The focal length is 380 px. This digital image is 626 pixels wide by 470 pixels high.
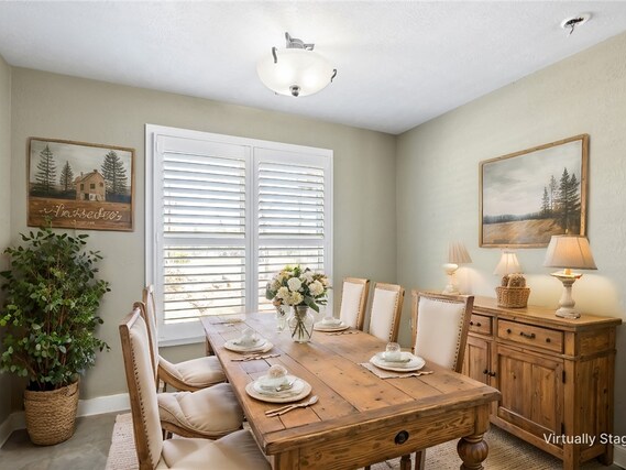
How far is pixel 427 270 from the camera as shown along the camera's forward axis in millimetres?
3983

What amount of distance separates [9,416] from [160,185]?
2.05 meters

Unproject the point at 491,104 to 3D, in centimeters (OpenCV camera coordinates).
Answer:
(157, -115, 328)

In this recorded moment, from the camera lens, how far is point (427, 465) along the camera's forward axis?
237cm

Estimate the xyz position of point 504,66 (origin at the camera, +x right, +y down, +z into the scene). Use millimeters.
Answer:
(1444, -1269, 2817)

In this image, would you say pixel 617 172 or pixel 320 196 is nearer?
pixel 617 172

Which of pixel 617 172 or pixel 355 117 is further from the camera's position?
pixel 355 117

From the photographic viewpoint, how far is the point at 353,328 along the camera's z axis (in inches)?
107

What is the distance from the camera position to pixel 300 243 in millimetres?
3911

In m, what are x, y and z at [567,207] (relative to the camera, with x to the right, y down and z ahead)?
(1.81, -0.20, 2.65)

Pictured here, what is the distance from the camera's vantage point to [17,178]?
2863 millimetres

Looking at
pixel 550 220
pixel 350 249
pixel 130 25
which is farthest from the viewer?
pixel 350 249

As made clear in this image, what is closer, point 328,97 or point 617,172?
point 617,172

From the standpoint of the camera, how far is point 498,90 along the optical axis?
3.21m

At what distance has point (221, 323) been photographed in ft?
9.10

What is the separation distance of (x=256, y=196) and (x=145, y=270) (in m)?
1.20

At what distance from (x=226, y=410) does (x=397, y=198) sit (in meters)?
3.25

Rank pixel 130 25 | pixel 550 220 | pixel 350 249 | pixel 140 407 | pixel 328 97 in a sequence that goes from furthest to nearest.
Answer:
pixel 350 249 > pixel 328 97 > pixel 550 220 > pixel 130 25 > pixel 140 407

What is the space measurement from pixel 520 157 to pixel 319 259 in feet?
6.86

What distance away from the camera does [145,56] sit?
2716 millimetres

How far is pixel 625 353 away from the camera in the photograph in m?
2.30

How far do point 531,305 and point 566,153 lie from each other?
1.14m

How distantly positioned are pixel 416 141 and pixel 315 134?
1149mm
